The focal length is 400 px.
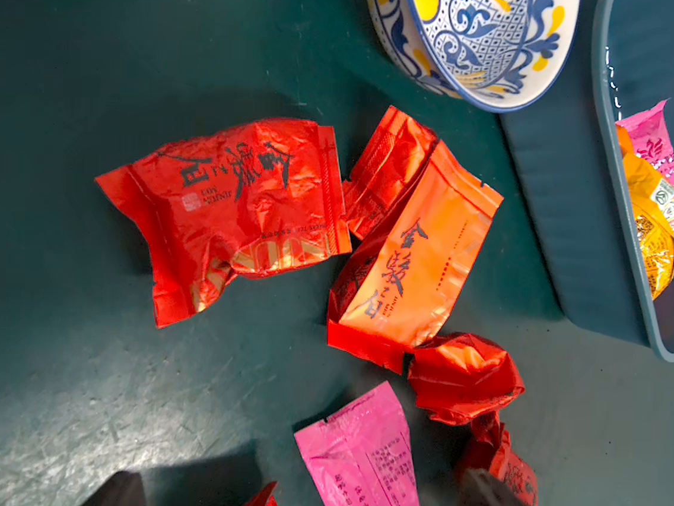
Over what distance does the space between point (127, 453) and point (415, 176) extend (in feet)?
0.528

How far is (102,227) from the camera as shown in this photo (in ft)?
0.452

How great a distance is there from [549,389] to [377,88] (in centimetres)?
25.6

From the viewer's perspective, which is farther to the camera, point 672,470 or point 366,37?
point 672,470

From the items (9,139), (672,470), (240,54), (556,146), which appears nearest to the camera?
(9,139)

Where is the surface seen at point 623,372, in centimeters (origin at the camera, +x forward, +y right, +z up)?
(39.8, 27.0, -10.7)

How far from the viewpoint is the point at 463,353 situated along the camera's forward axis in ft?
0.685

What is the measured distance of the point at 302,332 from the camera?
18.8cm

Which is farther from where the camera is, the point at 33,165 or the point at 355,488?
the point at 355,488

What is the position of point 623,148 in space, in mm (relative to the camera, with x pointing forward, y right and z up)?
(265, 176, 59)

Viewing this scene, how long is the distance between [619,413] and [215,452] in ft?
1.318

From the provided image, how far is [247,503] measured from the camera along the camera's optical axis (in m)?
0.167

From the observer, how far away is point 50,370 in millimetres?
130

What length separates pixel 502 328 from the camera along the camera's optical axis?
280 millimetres

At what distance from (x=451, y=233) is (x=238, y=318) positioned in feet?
0.350

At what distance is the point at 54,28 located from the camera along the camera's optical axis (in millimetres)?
128

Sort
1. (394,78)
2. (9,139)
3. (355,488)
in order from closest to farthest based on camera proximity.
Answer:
(9,139) < (355,488) < (394,78)

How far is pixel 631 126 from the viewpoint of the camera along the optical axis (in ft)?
0.952

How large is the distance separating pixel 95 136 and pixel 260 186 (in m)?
0.060

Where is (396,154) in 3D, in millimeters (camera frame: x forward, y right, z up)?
(184, 25, 41)

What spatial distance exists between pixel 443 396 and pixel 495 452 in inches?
2.17

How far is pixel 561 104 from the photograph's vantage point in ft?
0.720
